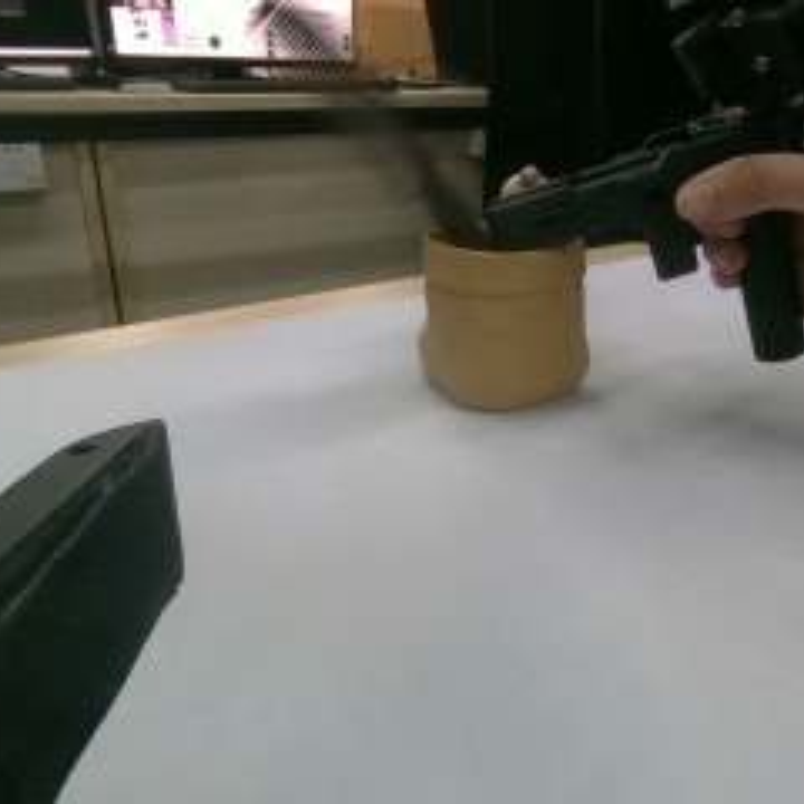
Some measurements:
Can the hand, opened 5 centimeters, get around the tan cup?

No.

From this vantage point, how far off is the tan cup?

33.1 centimeters.

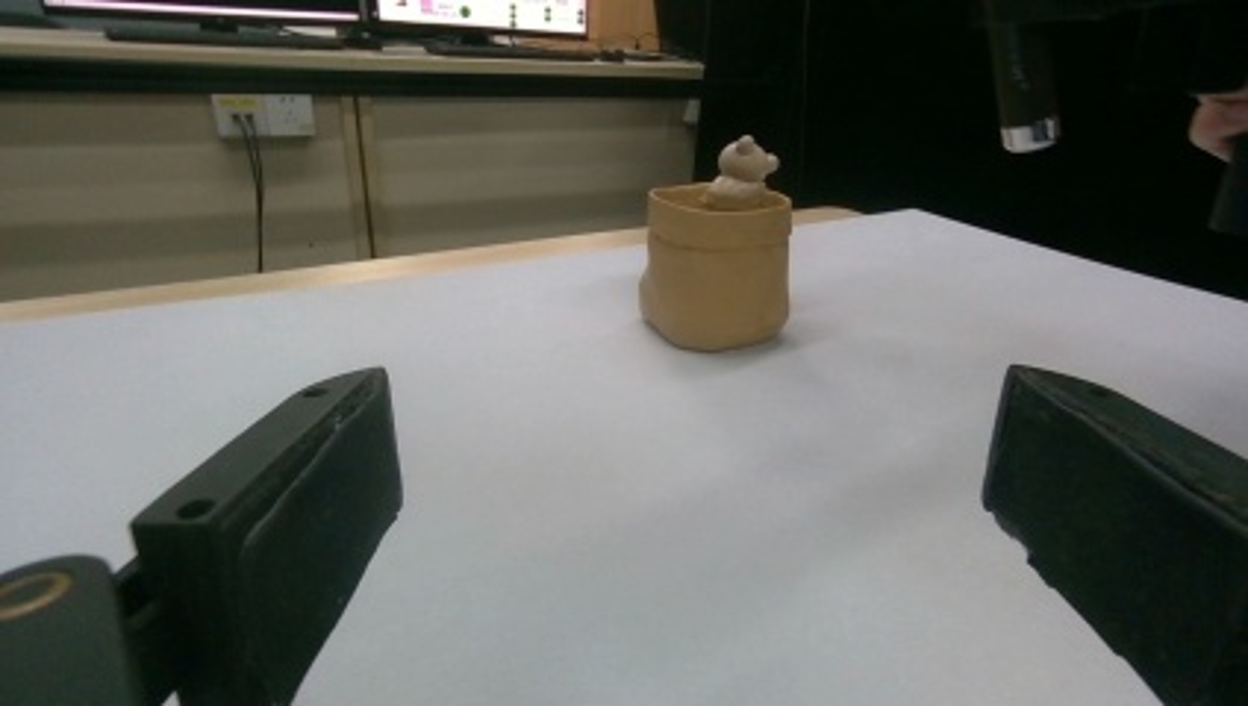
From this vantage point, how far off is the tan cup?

32.2 centimeters.

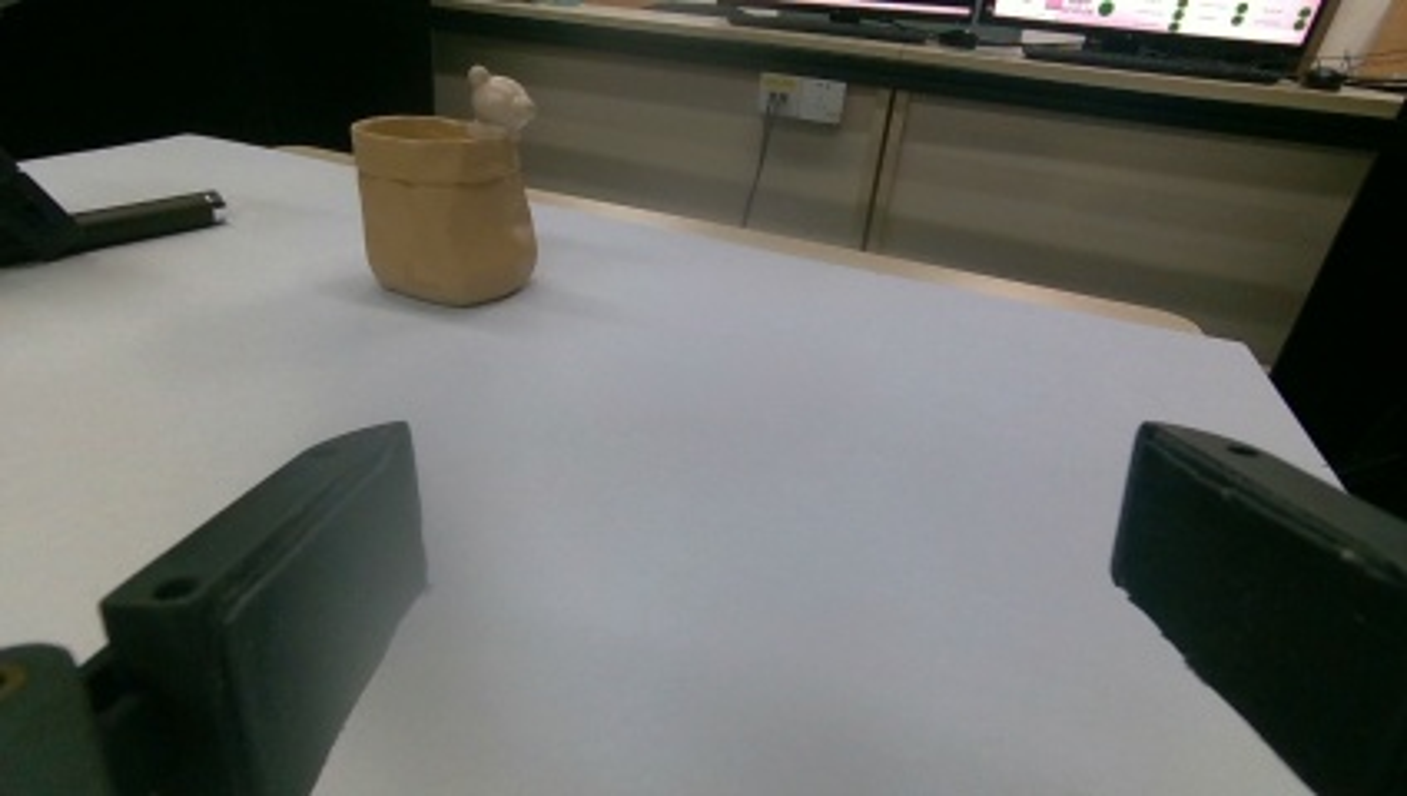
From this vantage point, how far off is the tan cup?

33.1 centimeters.

